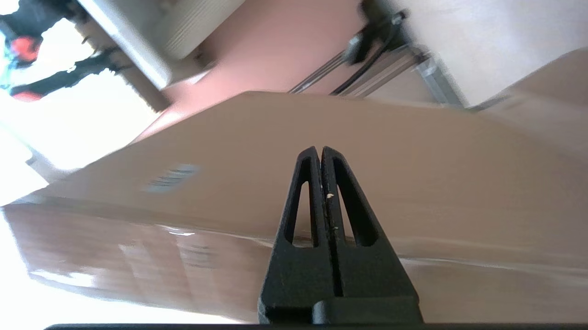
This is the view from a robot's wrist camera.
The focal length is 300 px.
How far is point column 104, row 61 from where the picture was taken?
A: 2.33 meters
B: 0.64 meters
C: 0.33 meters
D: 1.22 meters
D

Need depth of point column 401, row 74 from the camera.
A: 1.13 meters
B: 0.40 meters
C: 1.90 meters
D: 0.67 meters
A

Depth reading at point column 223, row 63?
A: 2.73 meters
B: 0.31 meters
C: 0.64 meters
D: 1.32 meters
D

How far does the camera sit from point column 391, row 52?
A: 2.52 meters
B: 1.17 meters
B

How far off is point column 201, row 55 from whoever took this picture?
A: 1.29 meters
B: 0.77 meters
A

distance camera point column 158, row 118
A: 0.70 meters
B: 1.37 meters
B

